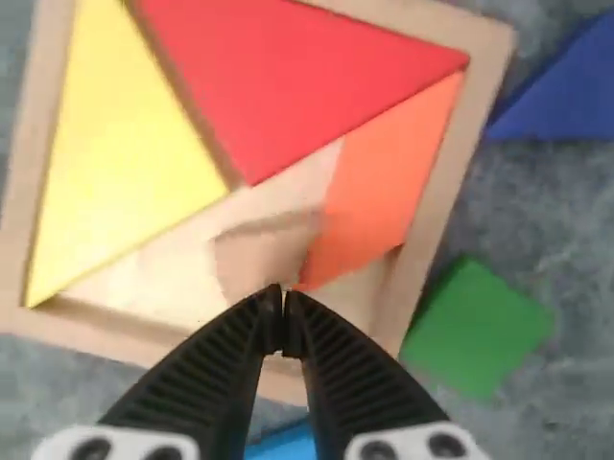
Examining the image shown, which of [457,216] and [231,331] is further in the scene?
[457,216]

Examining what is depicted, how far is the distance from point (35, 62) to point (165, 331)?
0.086 m

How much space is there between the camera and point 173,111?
12.2 centimetres

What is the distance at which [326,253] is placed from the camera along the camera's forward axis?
5.25 inches

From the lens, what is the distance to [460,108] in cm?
12.2

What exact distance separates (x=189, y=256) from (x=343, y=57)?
0.074m

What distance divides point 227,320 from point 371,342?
1.40 inches

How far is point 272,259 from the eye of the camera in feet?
0.440

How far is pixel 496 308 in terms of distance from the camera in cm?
13.4

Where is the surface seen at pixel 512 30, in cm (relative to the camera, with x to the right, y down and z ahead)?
(5.9, -5.5, 12.4)

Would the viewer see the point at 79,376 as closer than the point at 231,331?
No

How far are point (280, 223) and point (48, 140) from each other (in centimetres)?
6.9

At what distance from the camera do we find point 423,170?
0.127m

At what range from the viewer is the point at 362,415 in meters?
0.082

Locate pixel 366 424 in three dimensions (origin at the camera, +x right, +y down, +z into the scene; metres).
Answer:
(0.012, 0.036, 0.080)

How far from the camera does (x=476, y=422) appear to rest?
151 mm

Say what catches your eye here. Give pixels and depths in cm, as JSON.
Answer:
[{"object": "dark blue triangle", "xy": [565, 95], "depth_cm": 12.0}, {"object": "square wooden tray", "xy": [163, 274], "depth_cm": 13.7}, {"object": "red triangle", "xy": [288, 77], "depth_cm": 12.1}, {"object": "green square", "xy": [475, 325], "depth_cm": 13.5}, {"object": "yellow triangle", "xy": [115, 163], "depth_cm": 12.5}]

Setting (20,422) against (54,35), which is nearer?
(54,35)
